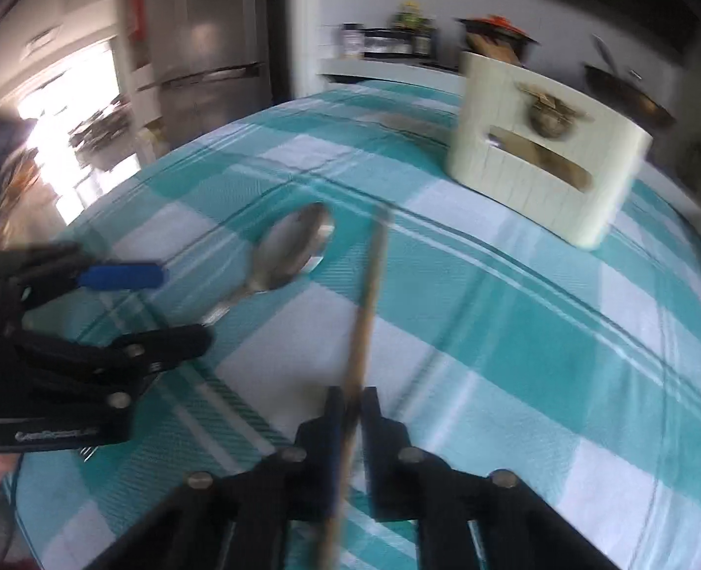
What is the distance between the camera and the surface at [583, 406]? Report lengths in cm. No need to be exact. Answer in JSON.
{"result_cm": 12}
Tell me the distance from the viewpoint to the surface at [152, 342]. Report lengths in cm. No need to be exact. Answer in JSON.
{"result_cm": 11}
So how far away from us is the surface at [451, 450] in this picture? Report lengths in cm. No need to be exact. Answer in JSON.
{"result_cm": 11}
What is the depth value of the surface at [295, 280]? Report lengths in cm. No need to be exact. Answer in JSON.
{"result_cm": 17}
